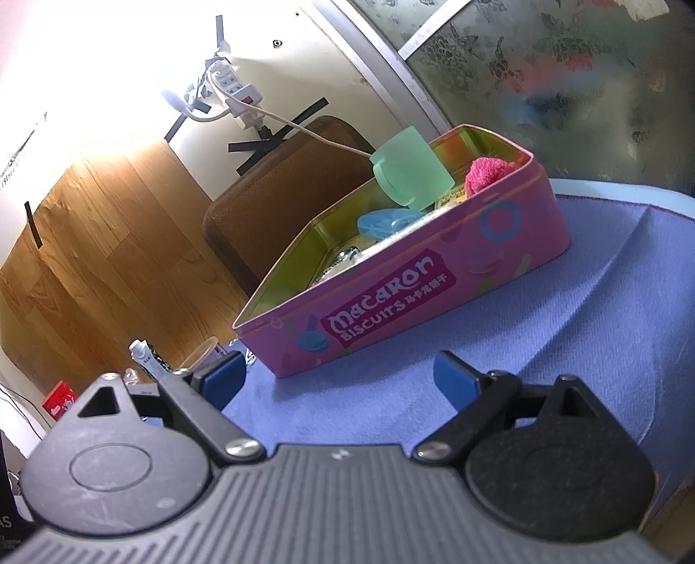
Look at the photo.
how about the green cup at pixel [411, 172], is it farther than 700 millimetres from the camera No.
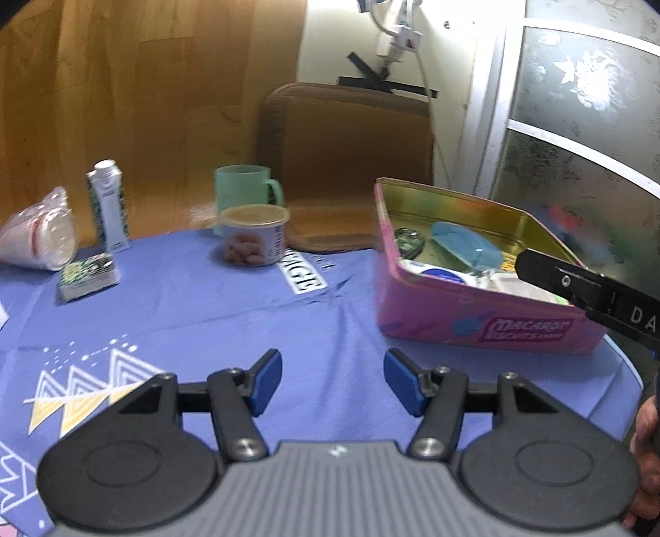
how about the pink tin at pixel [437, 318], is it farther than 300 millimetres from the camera No.
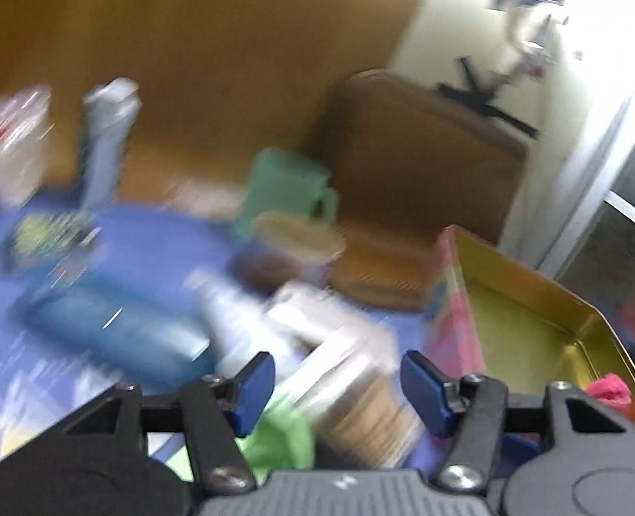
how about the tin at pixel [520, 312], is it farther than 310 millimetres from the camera Yes.
